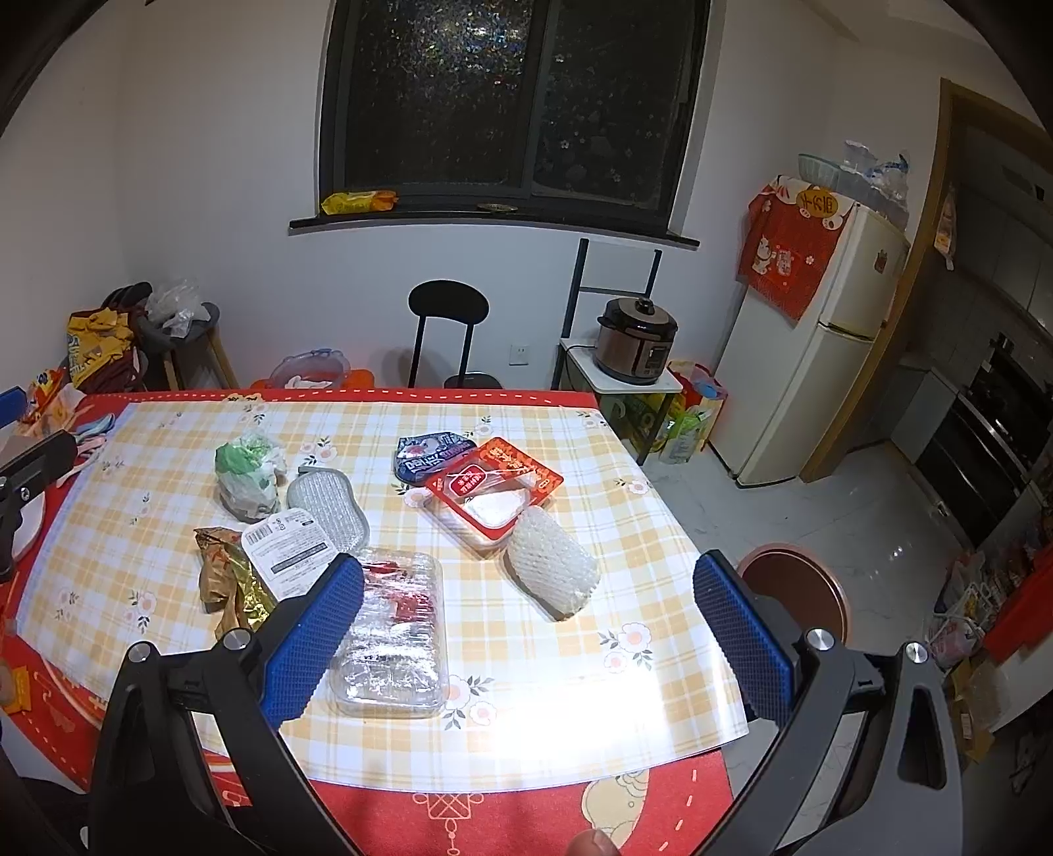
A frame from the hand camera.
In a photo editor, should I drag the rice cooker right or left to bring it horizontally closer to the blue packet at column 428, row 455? Left.
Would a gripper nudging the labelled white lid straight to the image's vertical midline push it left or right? Right.
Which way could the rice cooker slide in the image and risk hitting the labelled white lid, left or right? Left.
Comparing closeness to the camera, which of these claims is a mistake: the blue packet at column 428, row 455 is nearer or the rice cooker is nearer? The rice cooker is nearer.
